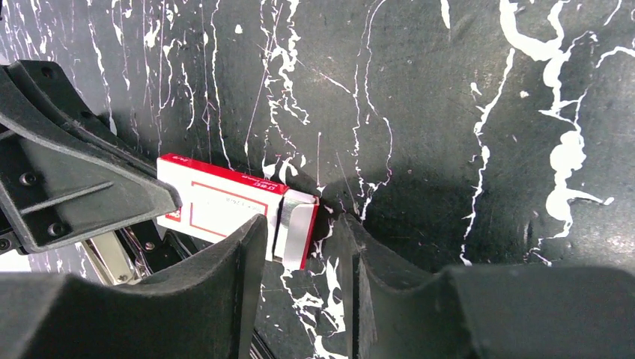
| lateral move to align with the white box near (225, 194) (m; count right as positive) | -0.04 |
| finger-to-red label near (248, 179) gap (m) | 0.03 |
